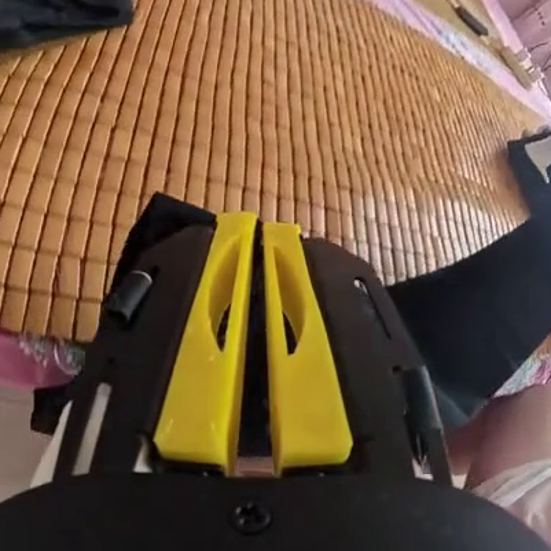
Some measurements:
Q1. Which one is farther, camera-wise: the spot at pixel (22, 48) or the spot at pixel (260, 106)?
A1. the spot at pixel (260, 106)

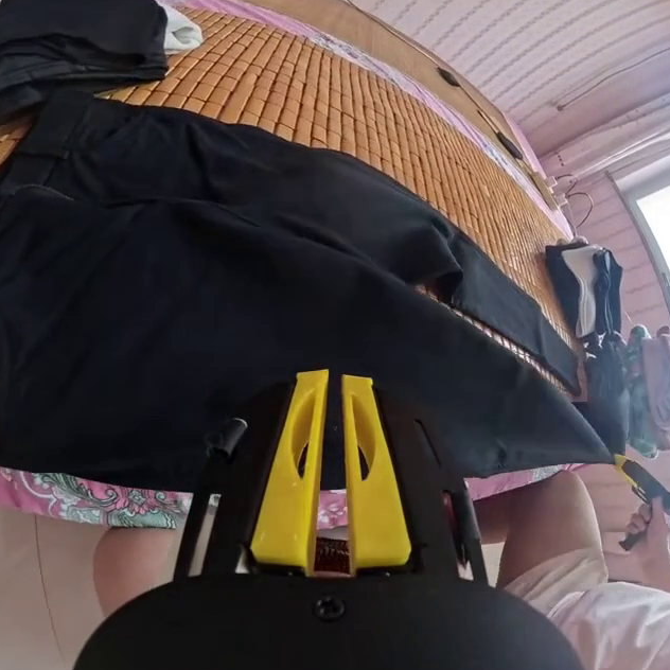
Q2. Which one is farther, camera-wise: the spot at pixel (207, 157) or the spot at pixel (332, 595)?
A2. the spot at pixel (207, 157)

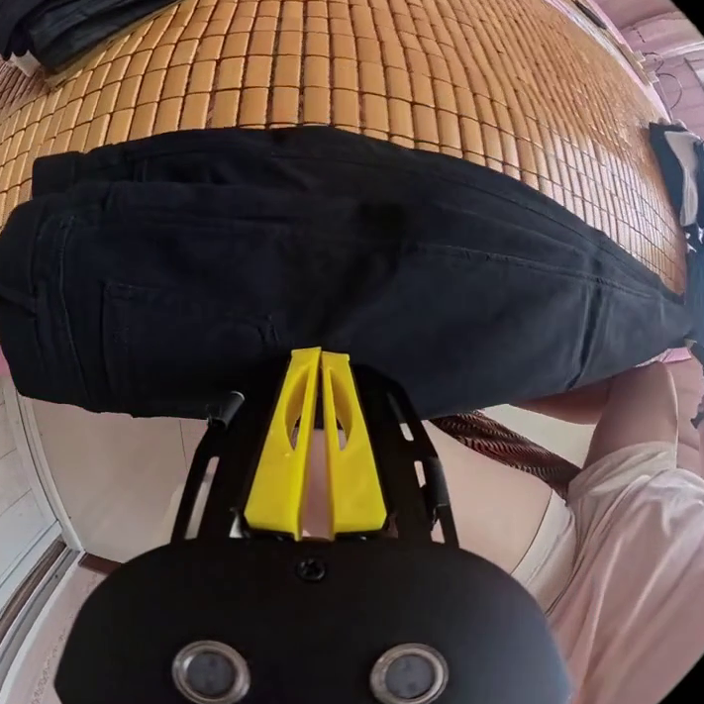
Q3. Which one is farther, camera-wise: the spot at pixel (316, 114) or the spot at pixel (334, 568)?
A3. the spot at pixel (316, 114)

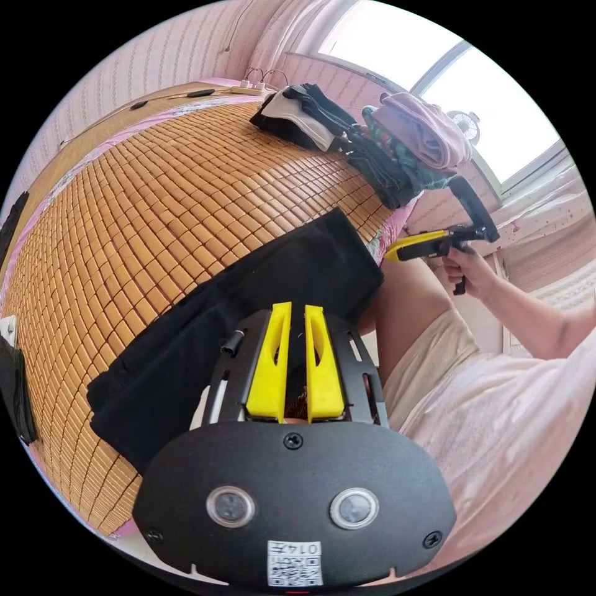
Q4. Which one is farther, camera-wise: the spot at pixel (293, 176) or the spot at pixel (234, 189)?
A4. the spot at pixel (293, 176)

